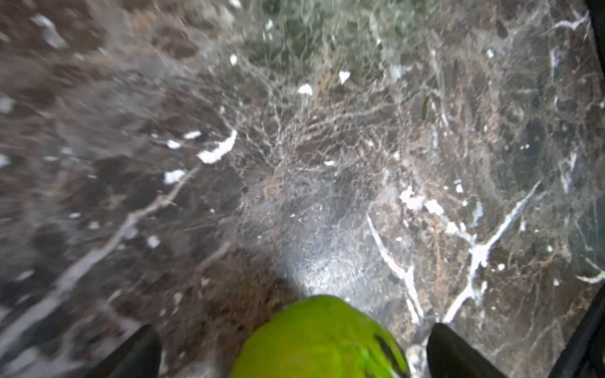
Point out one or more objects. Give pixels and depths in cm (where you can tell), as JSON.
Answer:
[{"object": "bench", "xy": [288, 135], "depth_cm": 14.5}, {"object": "bare fruit", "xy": [320, 369]}]

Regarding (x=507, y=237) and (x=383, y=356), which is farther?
(x=507, y=237)

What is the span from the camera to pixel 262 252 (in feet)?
0.440

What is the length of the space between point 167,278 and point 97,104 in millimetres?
73

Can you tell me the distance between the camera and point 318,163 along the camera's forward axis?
5.97 inches

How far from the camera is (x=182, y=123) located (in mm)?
123

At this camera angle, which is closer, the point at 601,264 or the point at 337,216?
the point at 337,216

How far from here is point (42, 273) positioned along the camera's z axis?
9.8 cm

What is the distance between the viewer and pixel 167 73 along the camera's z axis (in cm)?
12.1

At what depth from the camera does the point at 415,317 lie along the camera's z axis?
17.2cm

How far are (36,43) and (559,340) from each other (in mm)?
376

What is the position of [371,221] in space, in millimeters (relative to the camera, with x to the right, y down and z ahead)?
(40, 17, 164)

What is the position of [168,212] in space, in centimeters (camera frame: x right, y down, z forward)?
(-5.8, 0.9, 11.7)

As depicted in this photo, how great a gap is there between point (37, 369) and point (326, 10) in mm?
203

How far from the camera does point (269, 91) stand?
0.142 metres

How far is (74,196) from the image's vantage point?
4.07 inches

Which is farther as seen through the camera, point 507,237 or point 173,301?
point 507,237

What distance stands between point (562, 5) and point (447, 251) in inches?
11.39
